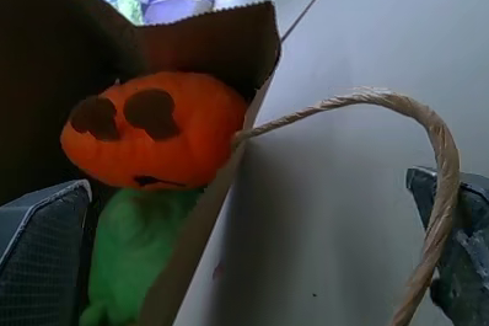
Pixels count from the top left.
Q1. With 12 o'clock as straight ahead, which is closer to the direction of the green plush for a viewer at the camera looking where it looks: 9 o'clock or 3 o'clock?
A1. 9 o'clock

Q2. In top-left-origin pixel coordinates, would checking whether the y of the green plush exceeds the y of the orange plush toy return true?
A2. yes

Q3. With the gripper at the image centre, which of its sides is less likely to bump the green plush, right or left?
A3. right

Q4. Which of the green plush or the orange plush toy leaves more empty space between itself and the bottom of the image?
A4. the orange plush toy

